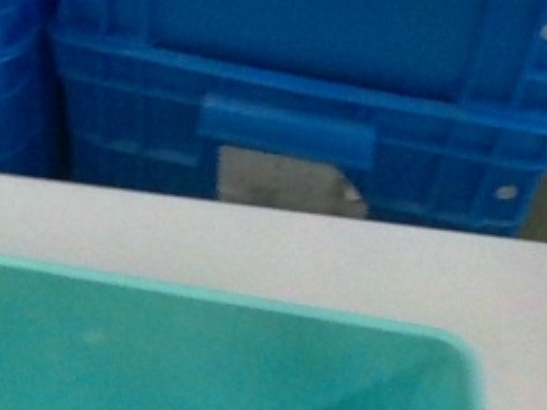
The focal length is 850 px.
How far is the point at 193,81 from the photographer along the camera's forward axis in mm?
521

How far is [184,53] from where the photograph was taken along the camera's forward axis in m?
0.512

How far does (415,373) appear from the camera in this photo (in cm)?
26.1

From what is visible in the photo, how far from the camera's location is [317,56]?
1.621 ft

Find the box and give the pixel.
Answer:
[131, 284]

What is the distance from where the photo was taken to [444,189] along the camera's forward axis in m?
0.558

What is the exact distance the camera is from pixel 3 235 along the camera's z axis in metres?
0.396

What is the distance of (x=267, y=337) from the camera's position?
0.258 metres

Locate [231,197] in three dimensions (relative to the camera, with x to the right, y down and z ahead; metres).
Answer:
(-0.032, -0.004, 0.601)

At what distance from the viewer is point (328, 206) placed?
577 mm

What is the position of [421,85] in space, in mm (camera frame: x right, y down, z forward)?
(83, -68, 500)
